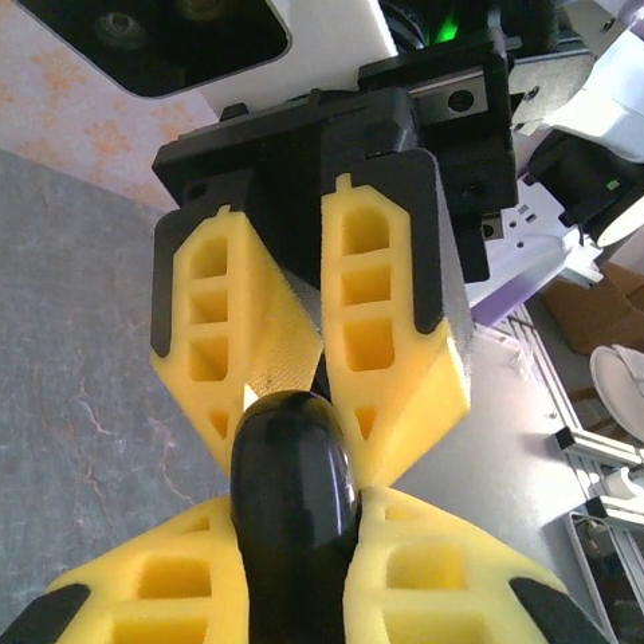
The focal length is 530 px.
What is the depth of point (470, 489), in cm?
65.8
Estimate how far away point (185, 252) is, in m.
0.128
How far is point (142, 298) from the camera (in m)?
0.586
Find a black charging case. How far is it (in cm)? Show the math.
Location: (293, 483)
Opposite edges: (232, 517), (358, 517)
Size in the image = 358 − 232 = 126 px
Physical size ≈ 1.9 cm
Distance from the camera = focal length × physical size / size in the image = 530 × 1.9 / 126 = 8.0 cm
